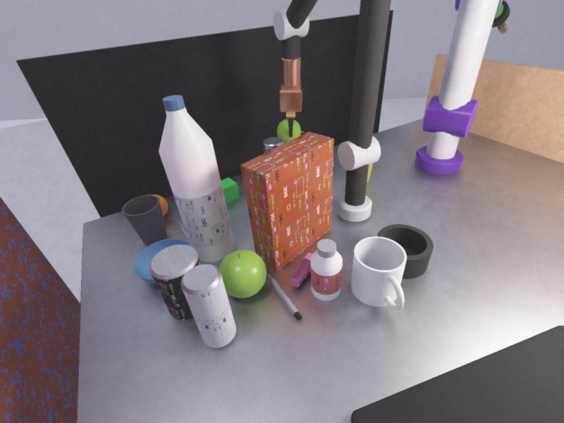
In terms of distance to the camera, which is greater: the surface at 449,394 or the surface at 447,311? the surface at 447,311
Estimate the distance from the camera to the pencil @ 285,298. approx. 0.513 metres
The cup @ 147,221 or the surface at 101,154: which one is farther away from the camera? the surface at 101,154
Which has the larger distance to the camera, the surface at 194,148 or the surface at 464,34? the surface at 464,34
